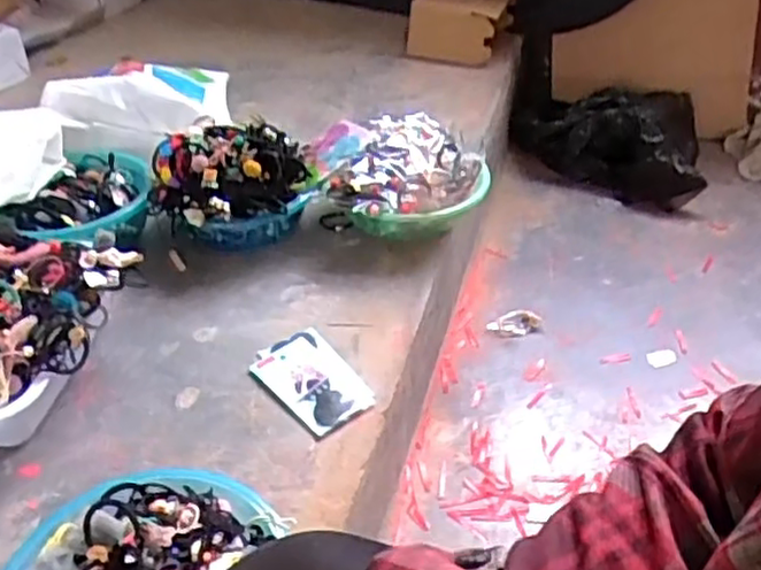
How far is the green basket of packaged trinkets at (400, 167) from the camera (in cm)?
111.7
